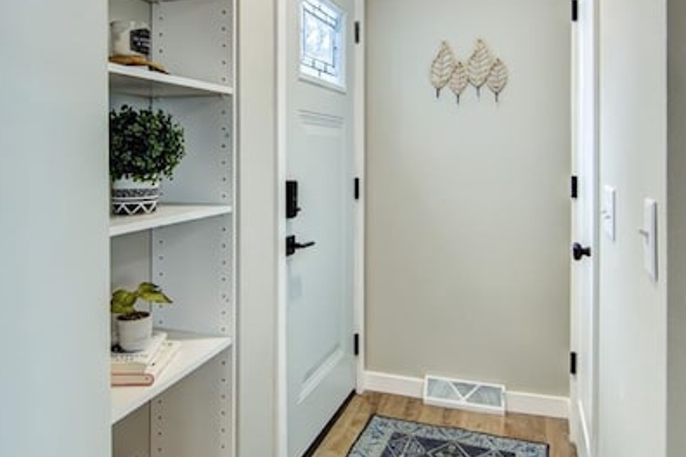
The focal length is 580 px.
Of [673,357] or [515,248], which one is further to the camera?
[515,248]

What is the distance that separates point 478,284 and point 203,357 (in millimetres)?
1742

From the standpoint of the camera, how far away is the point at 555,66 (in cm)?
276

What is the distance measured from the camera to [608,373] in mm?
1573

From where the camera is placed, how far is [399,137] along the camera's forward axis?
9.86 ft

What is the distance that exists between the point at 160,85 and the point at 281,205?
703mm

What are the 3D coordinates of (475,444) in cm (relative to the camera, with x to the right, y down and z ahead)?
(56, 92, 264)

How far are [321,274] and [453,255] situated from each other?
2.50 feet

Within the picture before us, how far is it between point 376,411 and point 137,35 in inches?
85.9

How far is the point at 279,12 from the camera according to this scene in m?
1.95

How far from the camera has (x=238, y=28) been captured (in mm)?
1703

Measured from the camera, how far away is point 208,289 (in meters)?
1.75

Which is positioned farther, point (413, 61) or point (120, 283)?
point (413, 61)

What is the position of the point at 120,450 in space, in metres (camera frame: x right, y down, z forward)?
(-0.69, 0.68, 1.79)

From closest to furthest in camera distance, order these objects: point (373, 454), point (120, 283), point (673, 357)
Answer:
point (673, 357) < point (120, 283) < point (373, 454)

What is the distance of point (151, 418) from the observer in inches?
72.1

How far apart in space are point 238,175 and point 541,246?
170cm

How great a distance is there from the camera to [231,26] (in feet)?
5.48

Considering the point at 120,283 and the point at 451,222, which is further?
the point at 451,222

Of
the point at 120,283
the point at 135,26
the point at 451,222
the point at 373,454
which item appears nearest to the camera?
the point at 135,26

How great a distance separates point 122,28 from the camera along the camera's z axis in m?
1.34

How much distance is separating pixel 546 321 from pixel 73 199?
2.53 meters

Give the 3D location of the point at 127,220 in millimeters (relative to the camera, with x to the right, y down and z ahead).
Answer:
(-491, -18, 1284)
